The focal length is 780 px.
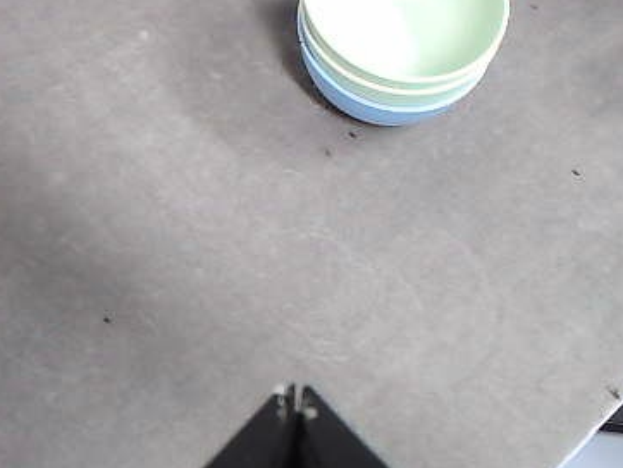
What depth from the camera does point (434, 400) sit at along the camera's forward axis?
498 millimetres

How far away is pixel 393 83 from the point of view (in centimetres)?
51.4

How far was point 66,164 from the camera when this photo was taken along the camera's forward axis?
53.1 centimetres

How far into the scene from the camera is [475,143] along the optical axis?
0.58 metres

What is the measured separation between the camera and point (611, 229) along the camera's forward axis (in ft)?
1.87

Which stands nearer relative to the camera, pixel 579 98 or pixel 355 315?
pixel 355 315

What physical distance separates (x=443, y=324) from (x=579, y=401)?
0.10 metres

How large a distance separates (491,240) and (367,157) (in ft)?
0.35

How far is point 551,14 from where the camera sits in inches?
25.48

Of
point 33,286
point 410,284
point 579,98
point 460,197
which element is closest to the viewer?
point 33,286

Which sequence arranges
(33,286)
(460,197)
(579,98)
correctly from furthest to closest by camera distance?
(579,98) > (460,197) > (33,286)

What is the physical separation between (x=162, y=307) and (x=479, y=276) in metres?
0.22

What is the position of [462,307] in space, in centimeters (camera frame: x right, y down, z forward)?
(10.2, 5.0, 52.8)

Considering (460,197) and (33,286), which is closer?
(33,286)

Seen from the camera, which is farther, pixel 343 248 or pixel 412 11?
pixel 412 11

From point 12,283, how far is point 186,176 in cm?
13.4

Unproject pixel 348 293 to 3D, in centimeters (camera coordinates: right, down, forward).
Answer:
(2.5, 4.0, 52.1)

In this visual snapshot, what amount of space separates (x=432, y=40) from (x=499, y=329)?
229mm

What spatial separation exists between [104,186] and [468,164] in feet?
0.85

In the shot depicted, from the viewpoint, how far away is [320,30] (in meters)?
0.52

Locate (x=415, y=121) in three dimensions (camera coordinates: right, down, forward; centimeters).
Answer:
(7.5, -8.1, 56.5)

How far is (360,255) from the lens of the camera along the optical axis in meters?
0.53

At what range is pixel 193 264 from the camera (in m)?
0.51
